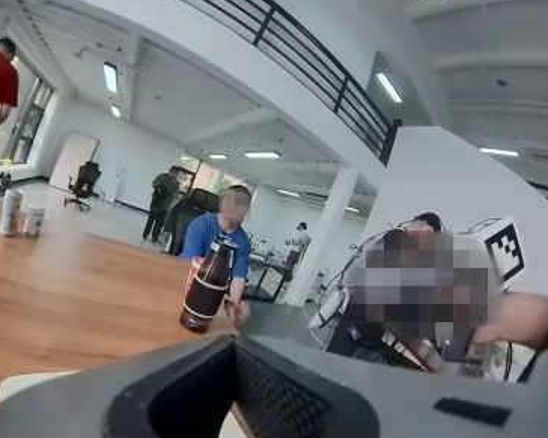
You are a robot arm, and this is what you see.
**Question:** If I'm looking through this camera, how far away is point [137, 249]?
[A] 90cm [B] 138cm
**Answer:** [A] 90cm

**Question:** Can you measure point [27, 115] to point [276, 310]?
[A] 660cm [B] 1394cm
**Answer:** [A] 660cm

**Question:** Could you tell me how far apart point [229, 355] and point [137, 249] really are?
[A] 100cm [B] 203cm [C] 412cm
**Answer:** [A] 100cm

**Question:** How much distance separates the camera from point [213, 222]?
[A] 95cm [B] 140cm
**Answer:** [B] 140cm

